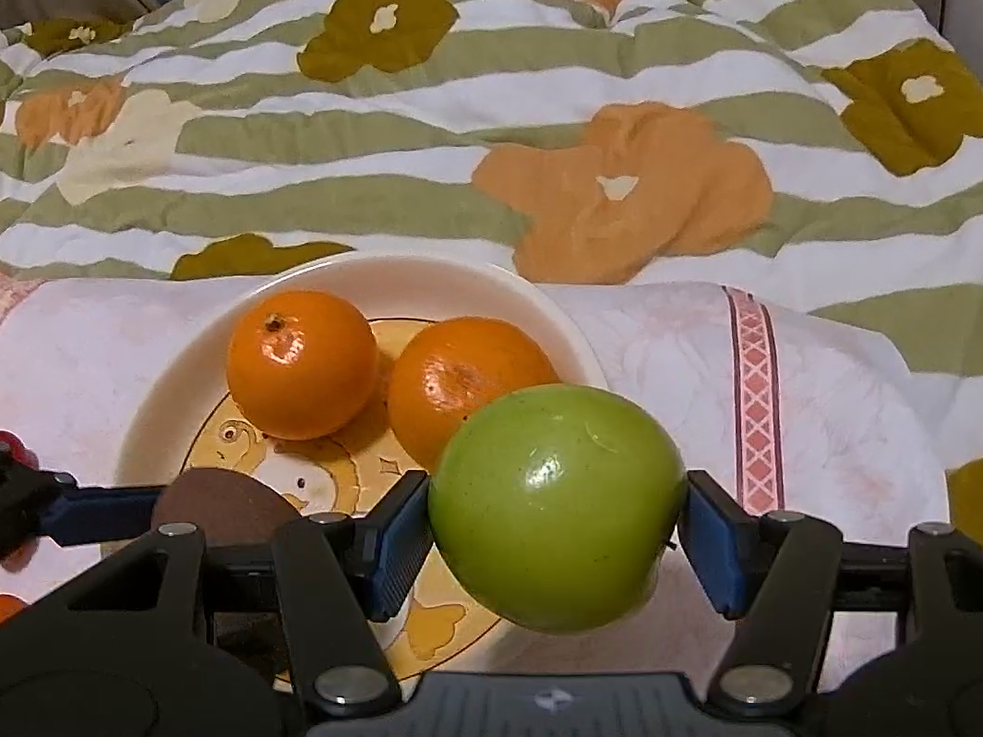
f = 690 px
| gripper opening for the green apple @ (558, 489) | 4.4 centimeters |
